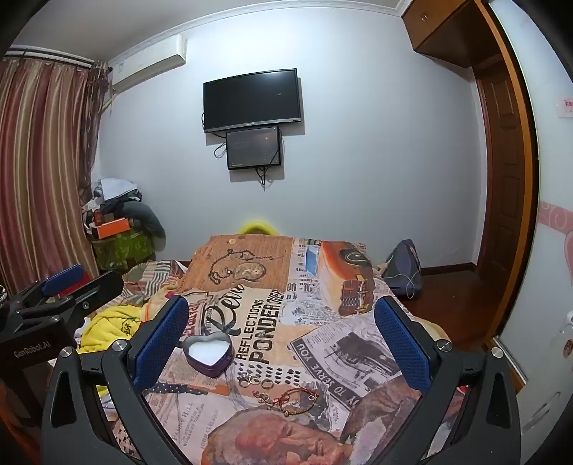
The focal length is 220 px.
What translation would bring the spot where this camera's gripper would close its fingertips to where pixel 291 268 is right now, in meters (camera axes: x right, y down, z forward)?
(0.046, 0.088, 0.729)

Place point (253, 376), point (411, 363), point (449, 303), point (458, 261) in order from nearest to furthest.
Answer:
point (411, 363)
point (253, 376)
point (449, 303)
point (458, 261)

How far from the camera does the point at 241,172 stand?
1.63 m

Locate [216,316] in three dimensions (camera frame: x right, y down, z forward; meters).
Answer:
(-0.153, 0.195, 0.502)

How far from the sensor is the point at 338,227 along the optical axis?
167.2 centimetres

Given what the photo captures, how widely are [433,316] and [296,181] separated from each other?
141.9cm

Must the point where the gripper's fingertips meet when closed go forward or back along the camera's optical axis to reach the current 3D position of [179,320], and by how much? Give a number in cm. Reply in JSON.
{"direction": "back", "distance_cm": 2.7}

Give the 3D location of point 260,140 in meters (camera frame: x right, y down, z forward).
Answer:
(-0.131, -0.688, 1.470)

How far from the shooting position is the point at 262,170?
160.8 cm

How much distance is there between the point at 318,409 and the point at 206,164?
1730 mm

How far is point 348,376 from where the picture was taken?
0.32 metres

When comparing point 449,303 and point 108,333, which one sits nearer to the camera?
point 108,333

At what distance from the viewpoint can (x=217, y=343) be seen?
0.40 metres

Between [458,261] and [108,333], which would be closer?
[108,333]

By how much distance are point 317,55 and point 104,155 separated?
226.9cm

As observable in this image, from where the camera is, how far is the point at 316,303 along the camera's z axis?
626 mm

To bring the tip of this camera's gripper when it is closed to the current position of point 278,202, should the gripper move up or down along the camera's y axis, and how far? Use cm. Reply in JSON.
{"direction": "up", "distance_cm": 29.9}

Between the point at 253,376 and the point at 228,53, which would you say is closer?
the point at 253,376

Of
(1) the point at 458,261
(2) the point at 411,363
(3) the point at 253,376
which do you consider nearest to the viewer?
(2) the point at 411,363

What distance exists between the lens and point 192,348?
0.38 meters

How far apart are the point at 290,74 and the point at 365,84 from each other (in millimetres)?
586

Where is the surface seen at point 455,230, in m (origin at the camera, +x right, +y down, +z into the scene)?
(1.607, -0.061, 1.548)

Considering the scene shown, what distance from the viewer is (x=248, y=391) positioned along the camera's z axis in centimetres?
31.7

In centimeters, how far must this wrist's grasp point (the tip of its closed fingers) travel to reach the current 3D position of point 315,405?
29.6

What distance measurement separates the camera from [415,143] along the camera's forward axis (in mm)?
1398

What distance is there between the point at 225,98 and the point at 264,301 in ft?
4.96

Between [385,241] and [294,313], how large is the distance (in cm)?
141.8
